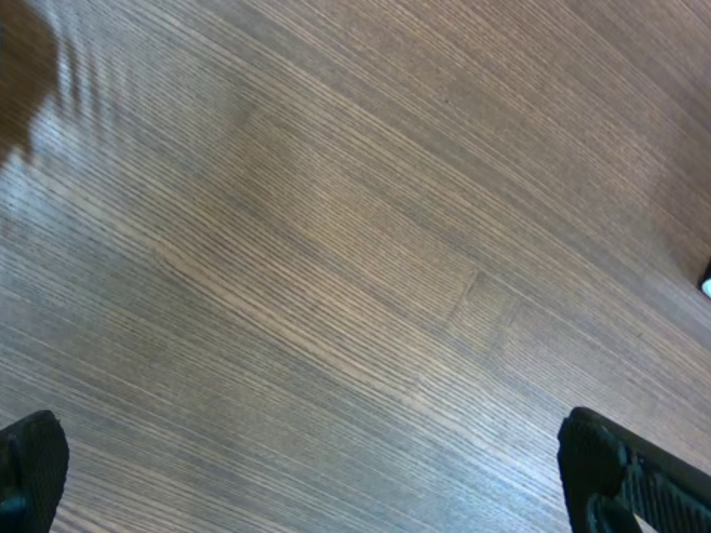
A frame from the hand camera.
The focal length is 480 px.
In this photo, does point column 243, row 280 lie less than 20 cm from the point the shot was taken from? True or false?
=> false
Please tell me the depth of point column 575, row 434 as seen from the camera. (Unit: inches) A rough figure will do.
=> About 4 in.
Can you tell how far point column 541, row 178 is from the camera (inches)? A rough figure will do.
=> Maybe 13 in.
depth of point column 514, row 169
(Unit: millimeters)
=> Estimated at 313 mm.
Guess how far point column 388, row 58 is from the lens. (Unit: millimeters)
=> About 285 mm.
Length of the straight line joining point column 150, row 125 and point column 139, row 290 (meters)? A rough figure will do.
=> Best guess: 0.09 m.
